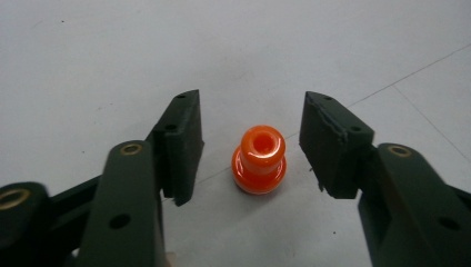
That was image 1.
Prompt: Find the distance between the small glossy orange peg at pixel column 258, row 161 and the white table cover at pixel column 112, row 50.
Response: About 13.4 centimeters.

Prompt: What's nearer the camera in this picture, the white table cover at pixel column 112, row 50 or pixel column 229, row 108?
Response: That's pixel column 229, row 108.

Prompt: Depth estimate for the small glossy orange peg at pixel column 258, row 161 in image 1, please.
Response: It's about 9.1 centimeters away.

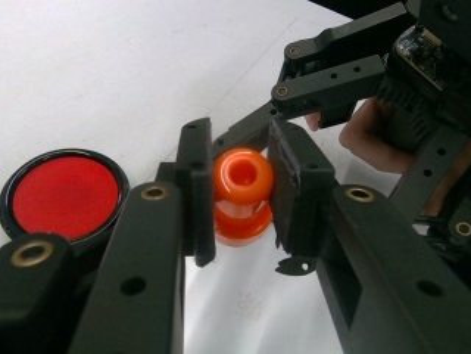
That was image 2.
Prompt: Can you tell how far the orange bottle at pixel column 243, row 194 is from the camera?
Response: Somewhere near 10.2 centimeters.

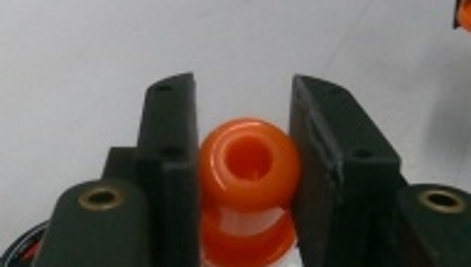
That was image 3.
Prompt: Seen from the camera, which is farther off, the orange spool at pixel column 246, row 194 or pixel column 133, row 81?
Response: It's pixel column 133, row 81.

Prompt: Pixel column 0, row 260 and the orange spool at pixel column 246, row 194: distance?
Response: Around 12.7 centimeters.

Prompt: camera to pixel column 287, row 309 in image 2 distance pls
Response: 18.0 centimeters or so.

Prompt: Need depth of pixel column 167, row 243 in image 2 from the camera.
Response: 6.2 centimeters.

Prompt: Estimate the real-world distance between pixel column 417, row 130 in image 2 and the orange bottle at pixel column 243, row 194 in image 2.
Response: They're about 9.2 centimeters apart.

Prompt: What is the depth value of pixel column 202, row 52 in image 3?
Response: Around 31.6 centimeters.

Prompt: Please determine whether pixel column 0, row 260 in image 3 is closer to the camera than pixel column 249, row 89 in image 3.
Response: Yep.

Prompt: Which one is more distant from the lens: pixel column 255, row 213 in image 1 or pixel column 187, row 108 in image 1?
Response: Pixel column 255, row 213 in image 1, by depth.

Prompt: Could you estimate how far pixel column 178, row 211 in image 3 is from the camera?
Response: Approximately 7.8 centimeters.

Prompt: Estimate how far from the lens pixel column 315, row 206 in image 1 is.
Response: Pixel column 315, row 206 in image 1 sits about 11.6 centimeters away.

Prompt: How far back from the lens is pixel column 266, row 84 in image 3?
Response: 30.8 centimeters from the camera.

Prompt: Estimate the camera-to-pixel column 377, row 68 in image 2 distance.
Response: Estimated at 14.1 centimeters.

